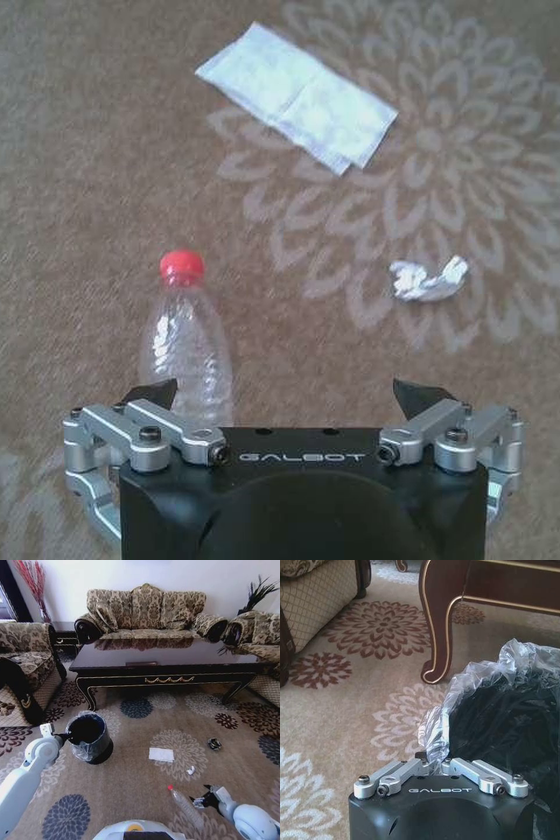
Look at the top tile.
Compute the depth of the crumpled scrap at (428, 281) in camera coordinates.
15.8 in.
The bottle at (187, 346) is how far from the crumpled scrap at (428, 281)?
8.6 in.
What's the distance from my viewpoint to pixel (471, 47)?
21.9 in.
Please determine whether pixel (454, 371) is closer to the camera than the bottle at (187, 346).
No.
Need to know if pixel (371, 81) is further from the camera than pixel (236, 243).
Yes.
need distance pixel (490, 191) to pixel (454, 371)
8.0 in.
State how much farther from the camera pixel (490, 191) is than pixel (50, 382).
5.9 in.
